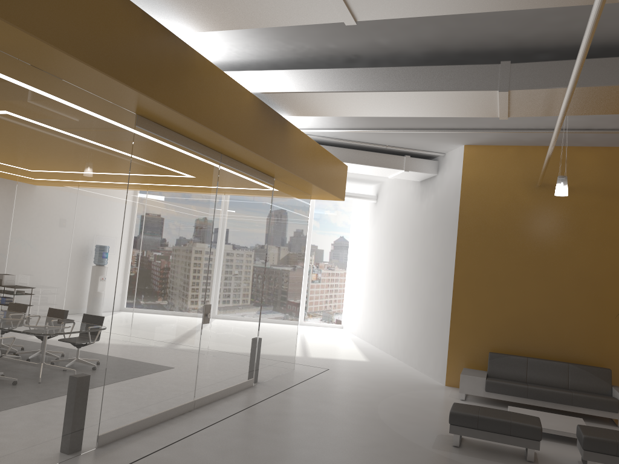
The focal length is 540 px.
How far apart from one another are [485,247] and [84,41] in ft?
25.6

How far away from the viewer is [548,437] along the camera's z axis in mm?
7086

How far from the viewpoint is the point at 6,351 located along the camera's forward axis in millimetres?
4137

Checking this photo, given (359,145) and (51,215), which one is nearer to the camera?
(51,215)

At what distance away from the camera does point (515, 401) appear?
27.8ft

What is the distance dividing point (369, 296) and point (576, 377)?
6.95m

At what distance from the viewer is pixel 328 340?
1450 centimetres

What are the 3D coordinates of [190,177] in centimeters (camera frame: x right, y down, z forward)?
(-141, -65, 634)

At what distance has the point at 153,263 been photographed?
579 centimetres

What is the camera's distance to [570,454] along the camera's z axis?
253 inches

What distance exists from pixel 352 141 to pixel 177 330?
18.9 ft

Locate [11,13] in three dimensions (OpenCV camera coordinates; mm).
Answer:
(-1901, -1395, 3422)

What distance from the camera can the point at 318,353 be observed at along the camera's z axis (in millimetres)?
12183

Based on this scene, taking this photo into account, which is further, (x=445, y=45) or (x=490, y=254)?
(x=490, y=254)

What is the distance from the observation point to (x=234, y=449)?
5.49 metres

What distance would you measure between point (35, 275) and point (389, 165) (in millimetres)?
7954

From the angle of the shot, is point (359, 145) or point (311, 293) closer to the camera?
point (359, 145)

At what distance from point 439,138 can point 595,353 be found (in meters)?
4.57

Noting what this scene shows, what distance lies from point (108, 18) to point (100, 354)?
9.90 ft

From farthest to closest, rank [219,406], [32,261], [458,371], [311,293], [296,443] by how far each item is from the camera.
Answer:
[311,293], [458,371], [219,406], [296,443], [32,261]

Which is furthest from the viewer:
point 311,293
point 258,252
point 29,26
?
point 311,293

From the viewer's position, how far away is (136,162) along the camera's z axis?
543 cm

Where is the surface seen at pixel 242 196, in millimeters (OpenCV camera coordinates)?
(-955, -510, 7599)
